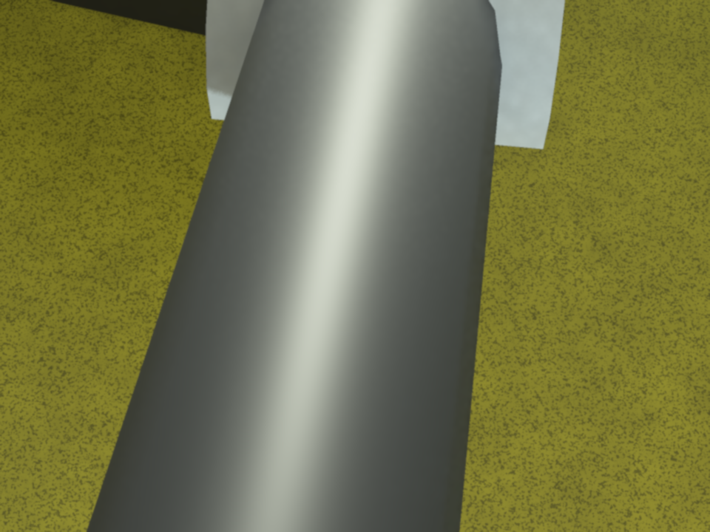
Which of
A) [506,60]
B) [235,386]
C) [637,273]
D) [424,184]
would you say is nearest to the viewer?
[235,386]

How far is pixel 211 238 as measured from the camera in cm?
33.0

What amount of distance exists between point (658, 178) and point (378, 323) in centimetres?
169.8

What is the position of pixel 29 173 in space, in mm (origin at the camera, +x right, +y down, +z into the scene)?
(-343, -98, 1955)

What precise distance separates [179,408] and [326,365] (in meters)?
0.024

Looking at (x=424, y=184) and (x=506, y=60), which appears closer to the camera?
(x=424, y=184)

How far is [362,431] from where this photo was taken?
0.927 ft

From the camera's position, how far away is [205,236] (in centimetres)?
33.5

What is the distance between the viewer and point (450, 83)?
0.380m

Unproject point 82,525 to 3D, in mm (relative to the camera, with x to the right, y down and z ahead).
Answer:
(-252, 241, 1720)

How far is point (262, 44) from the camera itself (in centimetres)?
39.9

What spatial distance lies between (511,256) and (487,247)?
0.086ft

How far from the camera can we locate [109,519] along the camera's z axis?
10.82 inches

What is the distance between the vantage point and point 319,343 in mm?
295

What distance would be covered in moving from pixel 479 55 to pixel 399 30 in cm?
2.7

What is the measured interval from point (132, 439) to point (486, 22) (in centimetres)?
16.5

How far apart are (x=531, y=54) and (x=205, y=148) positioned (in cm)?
156.2

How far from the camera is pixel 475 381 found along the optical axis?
1.820 meters

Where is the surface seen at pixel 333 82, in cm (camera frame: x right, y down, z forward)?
(-0.4, -3.6, 36.5)

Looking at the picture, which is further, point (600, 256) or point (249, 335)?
point (600, 256)

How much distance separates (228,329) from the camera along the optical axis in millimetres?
300

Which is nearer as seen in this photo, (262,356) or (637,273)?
(262,356)

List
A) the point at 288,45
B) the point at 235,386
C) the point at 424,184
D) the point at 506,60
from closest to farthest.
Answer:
the point at 235,386, the point at 424,184, the point at 288,45, the point at 506,60
